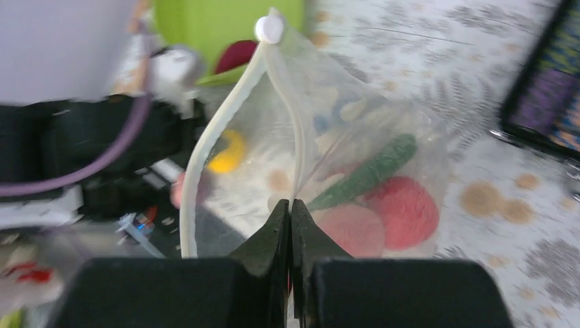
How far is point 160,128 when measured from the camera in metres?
0.27

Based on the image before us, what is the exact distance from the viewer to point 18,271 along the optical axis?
0.66 meters

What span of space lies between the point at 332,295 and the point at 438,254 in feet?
1.39

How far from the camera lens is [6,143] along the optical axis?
0.782 ft

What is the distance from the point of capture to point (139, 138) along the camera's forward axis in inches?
10.25

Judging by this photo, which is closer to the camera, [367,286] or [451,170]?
[367,286]

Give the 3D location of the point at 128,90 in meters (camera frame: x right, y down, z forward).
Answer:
(-0.360, -0.169, 0.645)

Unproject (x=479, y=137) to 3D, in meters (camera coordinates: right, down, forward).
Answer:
(0.244, -0.039, 0.383)

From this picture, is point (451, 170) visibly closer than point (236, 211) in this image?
Yes

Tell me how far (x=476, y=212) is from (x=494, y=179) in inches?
1.89

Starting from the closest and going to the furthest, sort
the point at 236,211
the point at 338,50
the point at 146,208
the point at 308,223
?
1. the point at 308,223
2. the point at 338,50
3. the point at 236,211
4. the point at 146,208

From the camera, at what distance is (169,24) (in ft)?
1.78

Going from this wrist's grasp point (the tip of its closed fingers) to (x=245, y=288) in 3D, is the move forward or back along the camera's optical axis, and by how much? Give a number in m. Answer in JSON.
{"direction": "back", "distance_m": 0.112}

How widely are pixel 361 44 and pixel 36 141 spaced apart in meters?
0.42

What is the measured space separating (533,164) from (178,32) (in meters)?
0.60

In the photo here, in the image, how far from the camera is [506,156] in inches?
14.57

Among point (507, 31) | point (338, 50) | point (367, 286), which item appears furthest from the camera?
point (338, 50)

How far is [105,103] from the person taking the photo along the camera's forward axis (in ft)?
0.81

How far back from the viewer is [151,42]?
625mm

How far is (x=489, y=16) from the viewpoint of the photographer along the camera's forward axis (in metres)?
0.39

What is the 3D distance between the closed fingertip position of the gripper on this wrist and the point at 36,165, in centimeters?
24.3

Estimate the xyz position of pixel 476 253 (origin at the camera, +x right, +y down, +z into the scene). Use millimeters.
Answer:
(236, 111, 377)

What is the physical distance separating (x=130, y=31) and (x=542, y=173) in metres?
0.80

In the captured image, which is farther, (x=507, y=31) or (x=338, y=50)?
(x=338, y=50)

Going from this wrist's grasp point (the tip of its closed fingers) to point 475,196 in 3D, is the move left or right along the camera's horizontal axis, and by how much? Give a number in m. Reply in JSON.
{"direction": "right", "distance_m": 0.238}

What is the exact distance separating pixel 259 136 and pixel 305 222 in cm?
41.6

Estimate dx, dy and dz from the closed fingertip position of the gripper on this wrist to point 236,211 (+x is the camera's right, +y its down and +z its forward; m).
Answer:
(-0.097, 0.059, 0.371)
